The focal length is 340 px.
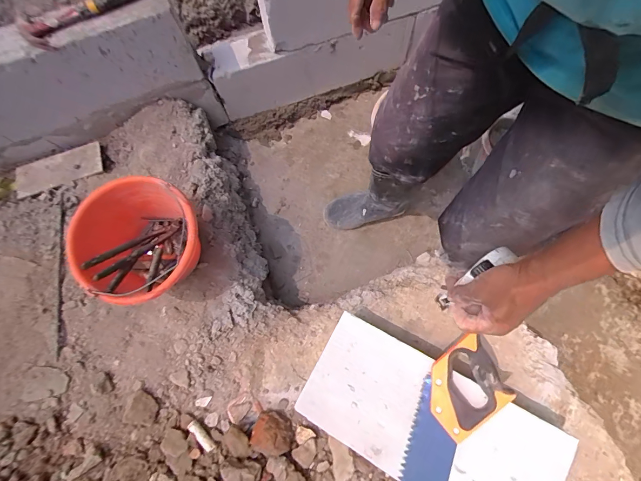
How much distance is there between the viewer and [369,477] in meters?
0.622

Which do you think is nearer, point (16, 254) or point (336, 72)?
point (16, 254)

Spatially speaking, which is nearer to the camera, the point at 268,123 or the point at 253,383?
the point at 253,383

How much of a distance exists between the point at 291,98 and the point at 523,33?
0.791m

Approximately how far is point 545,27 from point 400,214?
716 millimetres

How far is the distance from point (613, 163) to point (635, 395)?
0.875 meters

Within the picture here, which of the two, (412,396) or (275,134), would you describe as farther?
(275,134)

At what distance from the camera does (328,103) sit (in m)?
1.115

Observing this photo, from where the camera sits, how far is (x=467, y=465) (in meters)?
0.541

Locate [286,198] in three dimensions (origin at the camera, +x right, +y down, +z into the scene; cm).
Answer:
(-10.3, -12.9, 104.6)

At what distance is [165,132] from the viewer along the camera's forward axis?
2.879 feet

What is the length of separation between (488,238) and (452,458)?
0.351 metres

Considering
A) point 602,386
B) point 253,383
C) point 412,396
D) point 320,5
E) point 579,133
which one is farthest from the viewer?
point 602,386

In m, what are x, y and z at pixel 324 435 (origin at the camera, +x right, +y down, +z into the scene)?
(0.008, 0.377, 0.665)

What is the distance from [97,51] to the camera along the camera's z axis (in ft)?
2.301

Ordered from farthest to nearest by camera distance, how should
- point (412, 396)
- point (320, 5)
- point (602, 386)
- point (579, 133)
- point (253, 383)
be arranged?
1. point (602, 386)
2. point (320, 5)
3. point (253, 383)
4. point (412, 396)
5. point (579, 133)

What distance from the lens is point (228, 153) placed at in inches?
41.62

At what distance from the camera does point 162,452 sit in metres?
0.657

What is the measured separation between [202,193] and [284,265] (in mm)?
308

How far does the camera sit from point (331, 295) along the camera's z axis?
3.146ft

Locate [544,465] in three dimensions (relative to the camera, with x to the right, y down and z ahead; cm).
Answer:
(33.9, 34.0, 52.2)

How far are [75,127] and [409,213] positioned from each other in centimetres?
90.3

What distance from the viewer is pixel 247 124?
1.061 meters
